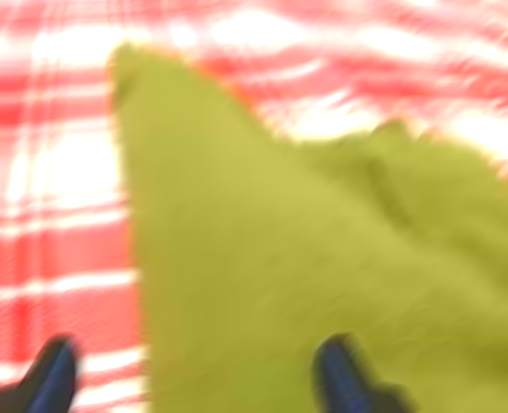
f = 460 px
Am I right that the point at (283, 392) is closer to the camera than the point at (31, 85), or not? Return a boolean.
true
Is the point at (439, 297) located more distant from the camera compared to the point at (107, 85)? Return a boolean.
false
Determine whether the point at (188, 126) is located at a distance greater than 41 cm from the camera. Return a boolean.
false
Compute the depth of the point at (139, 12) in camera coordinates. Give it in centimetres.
43.2 cm
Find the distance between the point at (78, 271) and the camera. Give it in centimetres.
18.8 cm
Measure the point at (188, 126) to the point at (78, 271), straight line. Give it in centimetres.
8.8 cm
